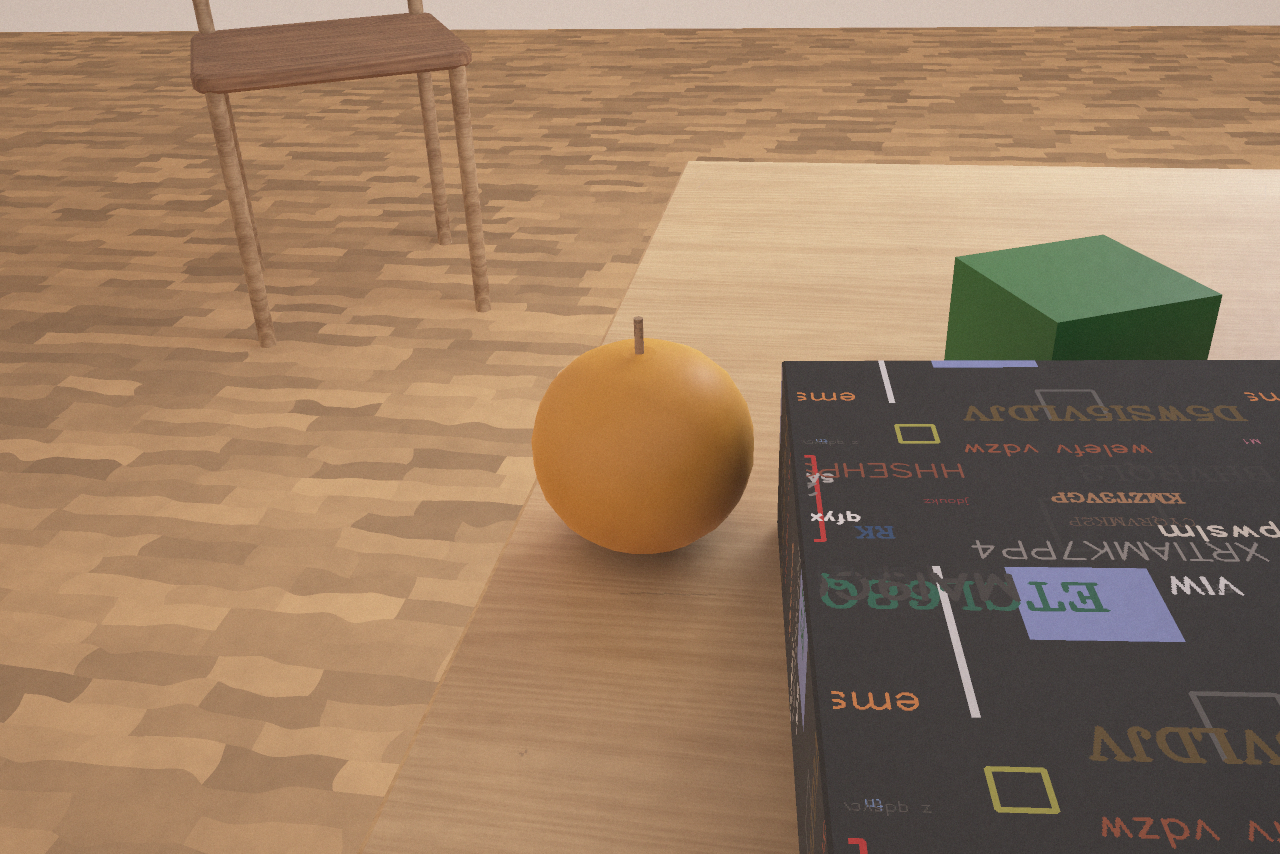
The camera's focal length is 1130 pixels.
What's the range from the camera to the spot at [650, 349], in cm? Tell me briefly. 30.7 centimetres, roughly.
I wonder if the spot at [724, 362] is further away from the camera than the spot at [500, 395]. Answer yes or no. no
nearer the camera? the spot at [827, 416] or the spot at [342, 713]
Answer in a sentence. It looks like the spot at [827, 416] is nearer.
